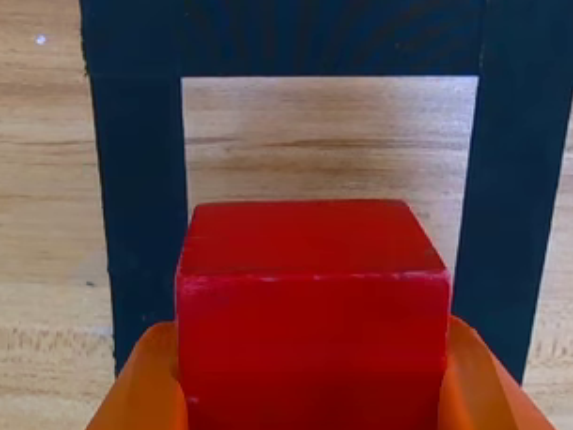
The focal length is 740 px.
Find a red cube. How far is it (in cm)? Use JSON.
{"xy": [310, 305], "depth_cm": 10.6}
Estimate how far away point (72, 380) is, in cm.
19.2
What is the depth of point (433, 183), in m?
0.163
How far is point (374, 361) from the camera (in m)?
0.110
